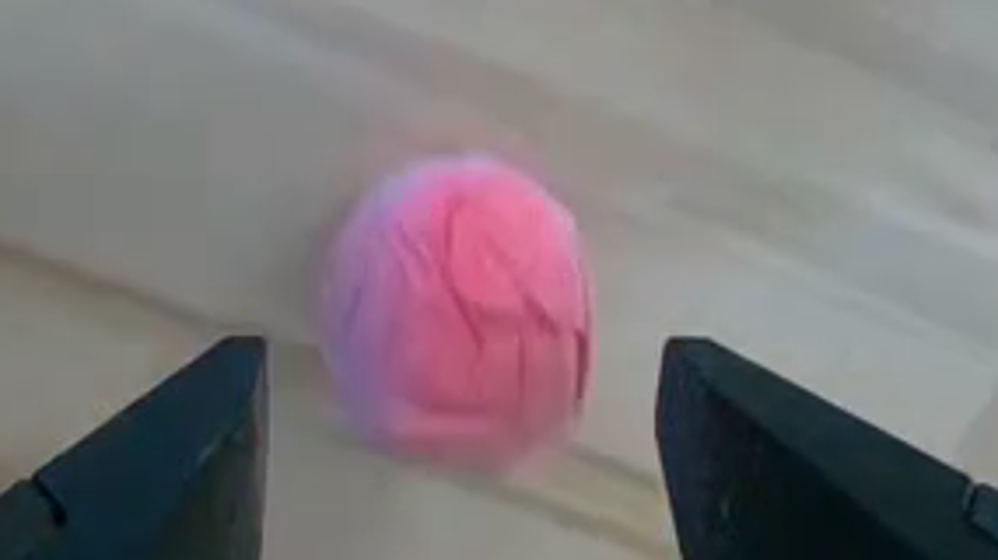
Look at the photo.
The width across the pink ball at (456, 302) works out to 1 inch.
